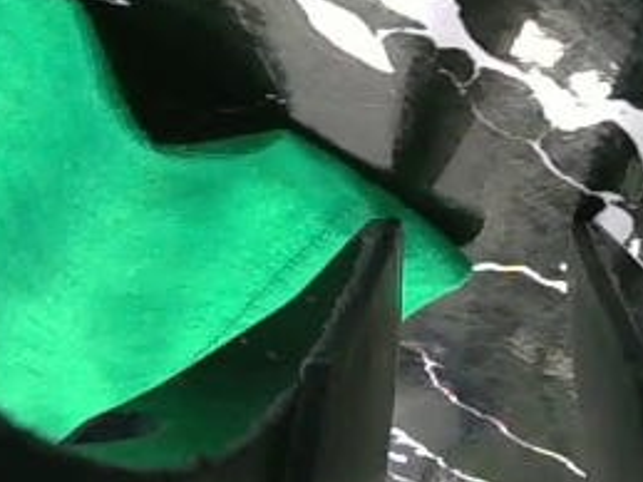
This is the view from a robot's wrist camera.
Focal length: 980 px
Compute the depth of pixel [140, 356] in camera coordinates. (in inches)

Approximately 7.6 inches

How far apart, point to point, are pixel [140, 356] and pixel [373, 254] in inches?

Approximately 3.0 inches

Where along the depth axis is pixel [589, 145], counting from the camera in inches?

Approximately 5.1 inches

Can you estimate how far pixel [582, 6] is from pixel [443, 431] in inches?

Approximately 4.9 inches

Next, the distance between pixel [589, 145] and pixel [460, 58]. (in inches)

Approximately 0.9 inches

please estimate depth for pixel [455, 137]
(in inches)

Approximately 5.4 inches

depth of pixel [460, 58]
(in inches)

Approximately 4.9 inches

